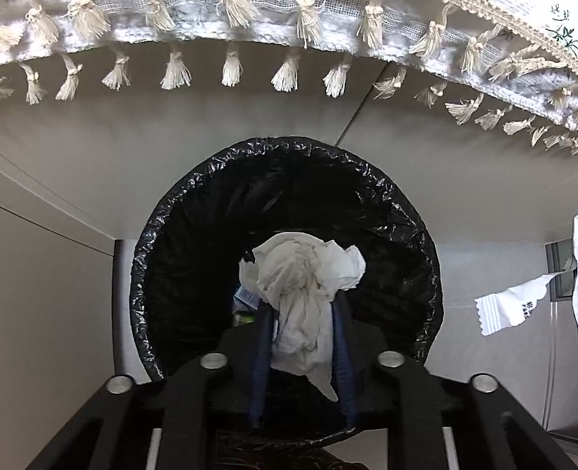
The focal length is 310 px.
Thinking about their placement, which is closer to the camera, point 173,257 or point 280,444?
point 280,444

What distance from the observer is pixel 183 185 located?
0.249 metres

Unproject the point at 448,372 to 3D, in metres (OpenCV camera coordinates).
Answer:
(0.548, 0.480, 0.901)

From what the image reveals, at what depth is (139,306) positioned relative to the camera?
8.87 inches

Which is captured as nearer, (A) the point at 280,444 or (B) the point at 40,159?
(A) the point at 280,444

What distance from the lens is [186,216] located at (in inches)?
10.68

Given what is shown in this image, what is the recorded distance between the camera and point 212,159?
25.7 cm

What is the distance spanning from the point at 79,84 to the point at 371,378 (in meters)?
0.224

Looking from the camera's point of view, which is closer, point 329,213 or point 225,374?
point 225,374

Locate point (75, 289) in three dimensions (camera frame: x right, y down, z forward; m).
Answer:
(-0.437, 0.113, 0.520)

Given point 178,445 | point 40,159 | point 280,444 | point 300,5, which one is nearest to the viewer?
point 178,445

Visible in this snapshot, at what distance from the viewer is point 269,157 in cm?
27.7

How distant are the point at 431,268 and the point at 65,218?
60.1 centimetres

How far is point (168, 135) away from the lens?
26.0 centimetres

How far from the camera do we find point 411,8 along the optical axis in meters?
0.100

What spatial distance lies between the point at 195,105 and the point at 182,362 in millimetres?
216

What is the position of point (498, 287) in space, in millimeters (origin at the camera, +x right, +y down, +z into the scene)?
(802, 208, 990)

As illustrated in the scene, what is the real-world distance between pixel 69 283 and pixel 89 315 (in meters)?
0.119

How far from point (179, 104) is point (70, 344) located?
539 millimetres

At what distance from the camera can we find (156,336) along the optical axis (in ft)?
0.766

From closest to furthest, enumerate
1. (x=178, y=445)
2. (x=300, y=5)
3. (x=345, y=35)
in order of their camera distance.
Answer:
1. (x=178, y=445)
2. (x=300, y=5)
3. (x=345, y=35)

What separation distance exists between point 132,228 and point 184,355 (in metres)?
0.450

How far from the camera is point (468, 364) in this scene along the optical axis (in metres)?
0.917
